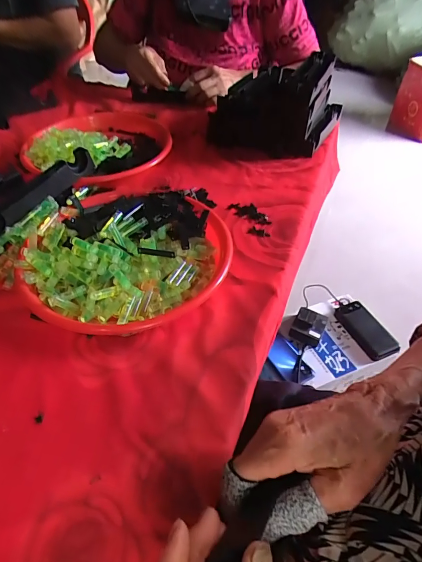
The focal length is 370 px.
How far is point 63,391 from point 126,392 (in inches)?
2.41

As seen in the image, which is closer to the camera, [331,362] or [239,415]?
[239,415]

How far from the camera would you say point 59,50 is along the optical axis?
0.95 m

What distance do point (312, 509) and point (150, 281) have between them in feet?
0.94

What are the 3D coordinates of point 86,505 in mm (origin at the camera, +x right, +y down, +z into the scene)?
(-97, 174, 285)

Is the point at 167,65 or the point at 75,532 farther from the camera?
the point at 167,65

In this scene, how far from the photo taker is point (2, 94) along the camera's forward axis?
2.617ft

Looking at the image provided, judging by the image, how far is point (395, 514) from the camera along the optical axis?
0.25m

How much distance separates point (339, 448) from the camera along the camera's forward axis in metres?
0.23

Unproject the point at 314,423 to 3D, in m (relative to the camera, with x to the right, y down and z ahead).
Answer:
(0.070, 0.097, 0.249)

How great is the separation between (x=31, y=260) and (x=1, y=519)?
25.4 cm

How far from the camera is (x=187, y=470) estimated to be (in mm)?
305

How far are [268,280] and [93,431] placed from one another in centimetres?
25.6

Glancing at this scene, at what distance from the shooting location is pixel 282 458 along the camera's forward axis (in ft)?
0.76

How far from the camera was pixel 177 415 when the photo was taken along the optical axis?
331 mm

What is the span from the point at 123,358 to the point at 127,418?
0.06 meters

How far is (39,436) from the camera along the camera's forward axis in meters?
0.32

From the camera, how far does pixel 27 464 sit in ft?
1.00

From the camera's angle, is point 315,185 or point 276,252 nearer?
point 276,252

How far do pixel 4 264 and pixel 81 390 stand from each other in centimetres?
21.8

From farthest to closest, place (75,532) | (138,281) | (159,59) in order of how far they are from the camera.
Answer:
1. (159,59)
2. (138,281)
3. (75,532)

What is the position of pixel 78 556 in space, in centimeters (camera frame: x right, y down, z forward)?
(-9.5, 19.8, 26.3)

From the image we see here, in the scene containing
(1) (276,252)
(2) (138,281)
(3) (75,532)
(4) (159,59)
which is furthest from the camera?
(4) (159,59)
